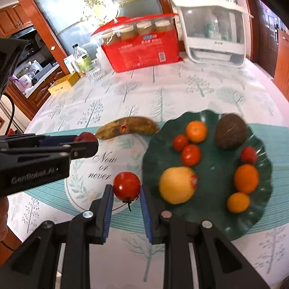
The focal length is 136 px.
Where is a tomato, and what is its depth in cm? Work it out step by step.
Location: (127, 185)
Opposite edges: (119, 200), (134, 173)
Apparent span = √((134 − 119)² + (200 − 173)²) = 31 px
True span ≈ 2.8 cm
Depth = focal length × true span / apparent span = 136 × 2.8 / 31 = 12.3 cm
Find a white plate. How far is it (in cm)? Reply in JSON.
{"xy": [81, 189], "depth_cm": 26.9}
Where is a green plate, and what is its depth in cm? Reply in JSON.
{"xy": [214, 213], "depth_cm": 15.7}
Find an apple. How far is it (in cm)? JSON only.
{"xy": [84, 136], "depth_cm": 18.1}
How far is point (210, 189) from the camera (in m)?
0.179
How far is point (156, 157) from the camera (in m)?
0.231
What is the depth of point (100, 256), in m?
0.182
